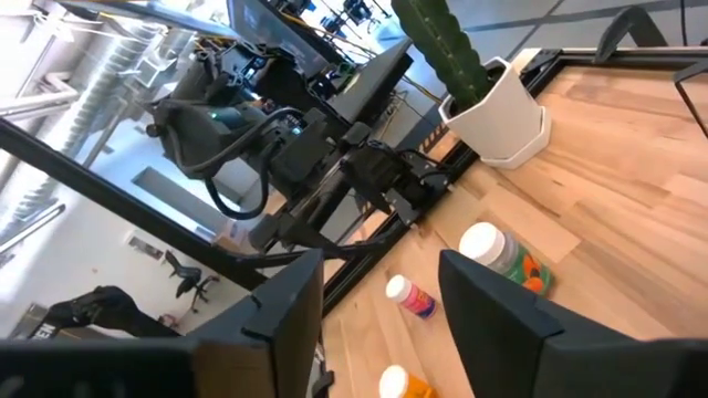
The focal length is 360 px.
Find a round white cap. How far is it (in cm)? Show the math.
Pixel: (482, 239)
Endpoints: (465, 232), (500, 251)
Size in pixels = √((500 - 465)² + (251 - 232)²) = 40 px
Physical size ≈ 4.8 cm
Distance = focal length · physical size / size in pixels = 360 · 4.8 / 40 = 43.2 cm
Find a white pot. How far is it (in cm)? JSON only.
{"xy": [502, 127], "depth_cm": 56.2}
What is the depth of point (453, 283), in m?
0.094
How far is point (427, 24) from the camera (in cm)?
52.0
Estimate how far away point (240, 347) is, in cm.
4.6
